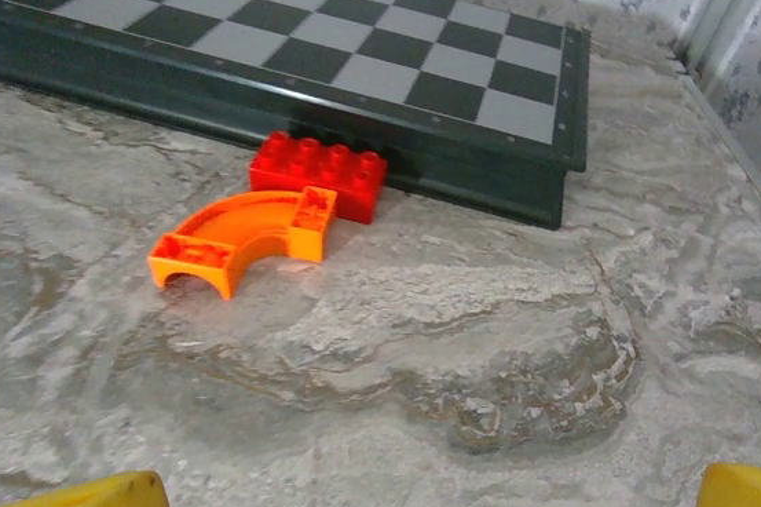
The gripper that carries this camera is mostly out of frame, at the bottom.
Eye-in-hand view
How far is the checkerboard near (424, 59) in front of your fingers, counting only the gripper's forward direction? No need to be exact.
About 28 centimetres.

